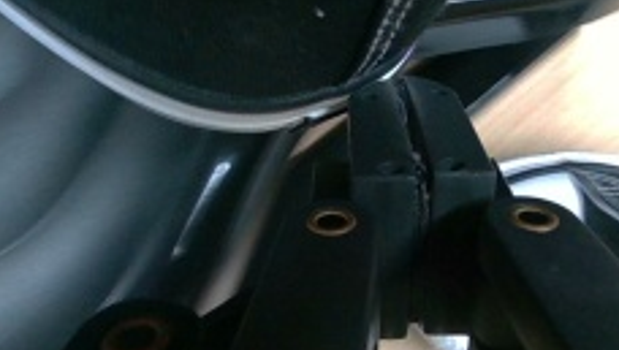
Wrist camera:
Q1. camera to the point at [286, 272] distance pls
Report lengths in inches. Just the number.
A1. 2.7

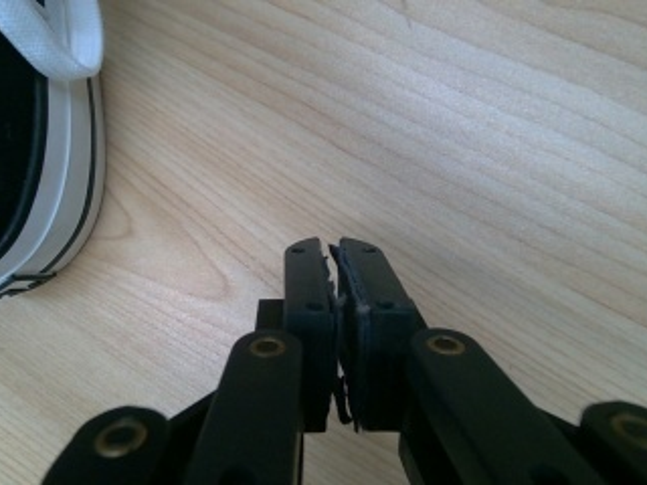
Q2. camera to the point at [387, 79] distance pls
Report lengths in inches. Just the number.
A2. 5.2

